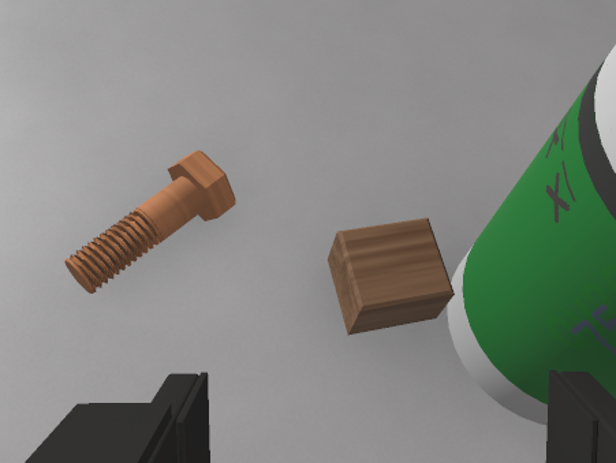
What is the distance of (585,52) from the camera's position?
0.27 metres

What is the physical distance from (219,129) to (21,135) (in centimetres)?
5.9

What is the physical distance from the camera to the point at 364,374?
0.20 meters

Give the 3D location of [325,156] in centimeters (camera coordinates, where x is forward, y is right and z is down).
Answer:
(23.7, 0.6, -2.4)

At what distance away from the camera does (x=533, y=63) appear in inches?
10.56

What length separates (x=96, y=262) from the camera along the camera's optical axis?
196 mm

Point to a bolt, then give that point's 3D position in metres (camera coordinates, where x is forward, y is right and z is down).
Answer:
[155,220], at (0.202, -0.041, -0.003)

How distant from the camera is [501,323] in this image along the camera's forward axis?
7.16 inches

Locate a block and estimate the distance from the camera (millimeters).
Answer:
(388, 275), 198 millimeters

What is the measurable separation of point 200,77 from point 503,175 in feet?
0.34

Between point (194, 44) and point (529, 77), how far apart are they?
11.9 centimetres

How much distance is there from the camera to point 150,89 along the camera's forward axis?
0.24m

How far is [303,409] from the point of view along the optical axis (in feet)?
0.65

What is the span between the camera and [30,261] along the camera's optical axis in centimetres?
20.8

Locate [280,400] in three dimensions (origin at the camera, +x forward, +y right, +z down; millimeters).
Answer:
(198, -7, 45)
